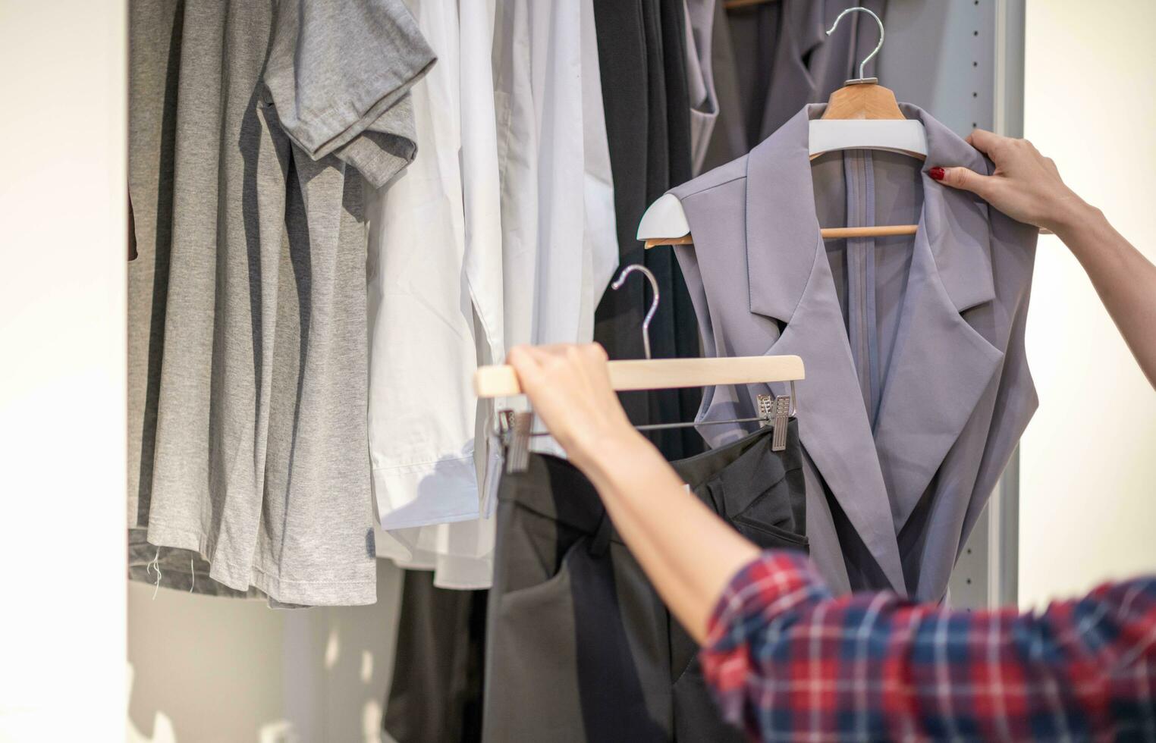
Query: Range to the gray blazer located at (x=871, y=340)?
(A) 1.54 meters
(B) 0.98 meters
(C) 0.62 meters
(D) 2.44 meters
Result: (A) 1.54 meters
Query: I want to know how far the spot at (x=764, y=580) is from the gray blazer located at (x=871, y=340).
(A) 2.50 meters
(B) 0.74 meters
(C) 1.36 meters
Result: (B) 0.74 meters
Query: How far off is the spot at (x=444, y=403) from whoever took this picture?
(A) 2.30 meters
(B) 6.23 meters
(C) 1.40 meters
(D) 3.79 meters
Result: (C) 1.40 meters
Query: Which is the closer of the two, the wooden hanger located at (x=664, y=374) or the spot at (x=764, y=580)?
(A) the wooden hanger located at (x=664, y=374)
(B) the spot at (x=764, y=580)
Result: (B) the spot at (x=764, y=580)
